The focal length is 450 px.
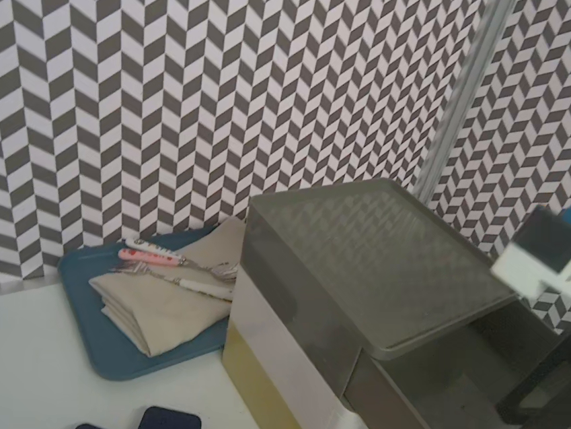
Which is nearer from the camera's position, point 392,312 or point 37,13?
point 392,312

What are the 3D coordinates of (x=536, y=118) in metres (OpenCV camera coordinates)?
(0.420, -0.149, 0.763)

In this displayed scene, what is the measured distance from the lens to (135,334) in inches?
20.36

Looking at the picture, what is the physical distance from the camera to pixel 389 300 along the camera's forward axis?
36.9 centimetres

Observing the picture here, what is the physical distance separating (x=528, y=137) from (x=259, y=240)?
58.6cm

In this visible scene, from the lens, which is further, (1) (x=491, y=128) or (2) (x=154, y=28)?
(1) (x=491, y=128)

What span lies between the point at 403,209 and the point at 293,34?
0.874ft

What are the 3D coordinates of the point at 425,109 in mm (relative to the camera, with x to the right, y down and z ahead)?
(255, -174, 826)

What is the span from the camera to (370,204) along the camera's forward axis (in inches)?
18.99

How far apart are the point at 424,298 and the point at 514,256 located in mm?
127

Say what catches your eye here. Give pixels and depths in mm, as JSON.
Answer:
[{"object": "folded beige napkin", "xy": [157, 311], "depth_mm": 533}]

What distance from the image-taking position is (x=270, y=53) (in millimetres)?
598

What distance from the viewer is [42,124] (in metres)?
0.497

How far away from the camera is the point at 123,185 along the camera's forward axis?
0.589 m

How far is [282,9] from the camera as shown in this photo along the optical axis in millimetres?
574

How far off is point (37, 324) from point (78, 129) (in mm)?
220

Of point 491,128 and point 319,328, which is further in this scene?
point 491,128

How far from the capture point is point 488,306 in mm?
393
